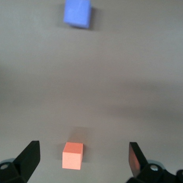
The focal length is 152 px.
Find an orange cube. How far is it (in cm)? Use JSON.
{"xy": [72, 155], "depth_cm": 49.6}
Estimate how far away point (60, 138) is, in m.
0.54
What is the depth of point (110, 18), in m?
0.44
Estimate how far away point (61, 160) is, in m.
0.57
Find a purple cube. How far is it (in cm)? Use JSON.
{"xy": [77, 12], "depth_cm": 37.9}
